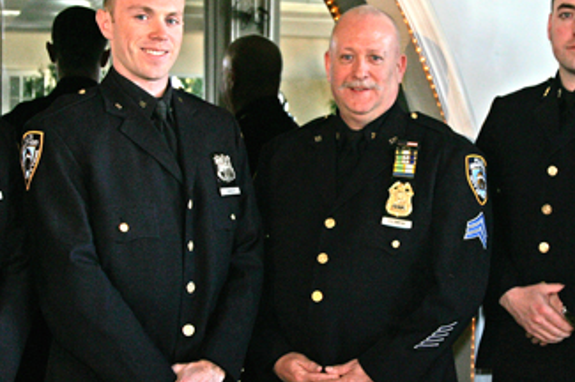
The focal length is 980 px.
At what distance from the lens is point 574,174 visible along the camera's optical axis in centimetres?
239

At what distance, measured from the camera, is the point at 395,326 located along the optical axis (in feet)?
7.35

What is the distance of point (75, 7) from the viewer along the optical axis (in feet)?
9.68

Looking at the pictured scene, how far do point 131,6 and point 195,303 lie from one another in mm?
670

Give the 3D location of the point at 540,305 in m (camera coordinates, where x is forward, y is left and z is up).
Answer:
(2.32, -0.61, -0.27)

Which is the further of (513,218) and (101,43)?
(101,43)

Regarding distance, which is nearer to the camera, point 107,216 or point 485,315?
point 107,216

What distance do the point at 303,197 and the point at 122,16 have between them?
0.59 m

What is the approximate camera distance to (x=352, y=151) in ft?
7.75

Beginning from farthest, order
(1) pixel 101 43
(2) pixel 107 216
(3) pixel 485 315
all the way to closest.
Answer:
(1) pixel 101 43, (3) pixel 485 315, (2) pixel 107 216

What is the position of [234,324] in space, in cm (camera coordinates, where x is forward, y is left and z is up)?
(217, 12, -29)

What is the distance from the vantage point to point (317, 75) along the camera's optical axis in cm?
317

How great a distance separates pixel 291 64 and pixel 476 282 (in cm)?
119

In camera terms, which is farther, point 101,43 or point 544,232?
point 101,43

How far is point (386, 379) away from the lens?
217cm

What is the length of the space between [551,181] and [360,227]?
518 mm

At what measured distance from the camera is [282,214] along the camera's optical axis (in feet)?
7.82

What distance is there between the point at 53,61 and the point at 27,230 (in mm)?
944

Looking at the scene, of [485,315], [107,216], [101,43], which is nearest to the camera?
[107,216]

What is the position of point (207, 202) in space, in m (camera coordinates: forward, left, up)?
(2.20, 0.18, -0.03)

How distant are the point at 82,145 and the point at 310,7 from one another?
47.6 inches

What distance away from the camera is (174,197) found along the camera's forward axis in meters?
2.18

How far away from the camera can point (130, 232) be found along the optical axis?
2.11 metres
